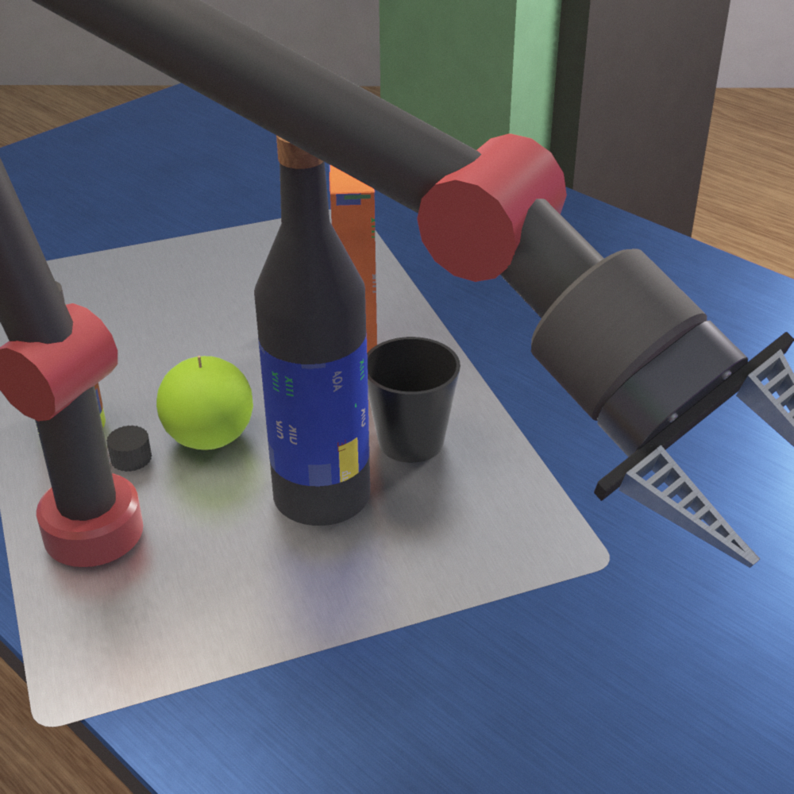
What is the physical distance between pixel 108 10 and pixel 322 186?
18.9 centimetres

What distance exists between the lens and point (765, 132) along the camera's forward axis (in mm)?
3020

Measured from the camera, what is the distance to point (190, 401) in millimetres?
918

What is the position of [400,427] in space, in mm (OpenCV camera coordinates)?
(3, 24, 921)

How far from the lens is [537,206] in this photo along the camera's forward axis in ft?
1.937

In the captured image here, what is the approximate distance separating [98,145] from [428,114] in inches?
30.04

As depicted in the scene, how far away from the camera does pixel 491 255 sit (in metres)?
0.592

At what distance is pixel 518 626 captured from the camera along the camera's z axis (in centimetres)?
81.2

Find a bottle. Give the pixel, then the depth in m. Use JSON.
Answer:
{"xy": [313, 355], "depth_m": 0.796}

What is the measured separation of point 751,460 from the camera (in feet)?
3.114

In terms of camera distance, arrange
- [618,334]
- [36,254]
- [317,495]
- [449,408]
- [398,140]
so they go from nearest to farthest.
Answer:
[618,334] < [398,140] < [36,254] < [317,495] < [449,408]

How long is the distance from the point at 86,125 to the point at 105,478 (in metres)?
0.757

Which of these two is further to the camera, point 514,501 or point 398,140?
point 514,501

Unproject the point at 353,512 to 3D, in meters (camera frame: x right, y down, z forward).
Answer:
(-0.033, 0.088, 0.897)

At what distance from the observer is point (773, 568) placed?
33.65 inches

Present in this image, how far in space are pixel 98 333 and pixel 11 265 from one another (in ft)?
0.247

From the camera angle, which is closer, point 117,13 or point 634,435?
point 634,435

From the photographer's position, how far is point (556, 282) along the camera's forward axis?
0.575 m
